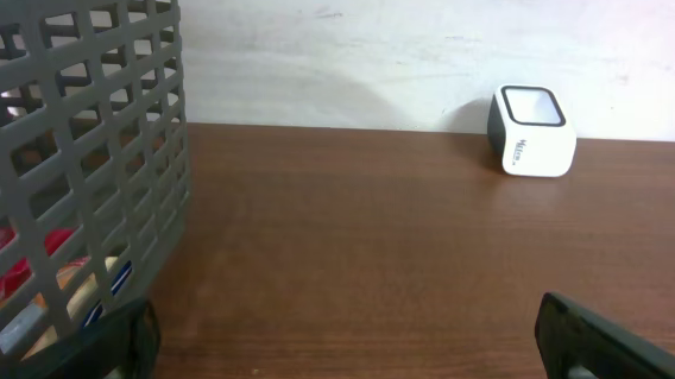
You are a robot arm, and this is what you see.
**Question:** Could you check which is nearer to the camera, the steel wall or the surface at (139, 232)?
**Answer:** I can't find the steel wall in this picture.

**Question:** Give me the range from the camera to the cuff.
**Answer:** I'd need a view that shows the cuff, and this one doesn't.

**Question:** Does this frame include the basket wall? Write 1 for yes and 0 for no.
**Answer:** 1

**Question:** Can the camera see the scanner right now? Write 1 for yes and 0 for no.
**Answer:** 1

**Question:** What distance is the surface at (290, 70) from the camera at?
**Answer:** 59.3 centimetres

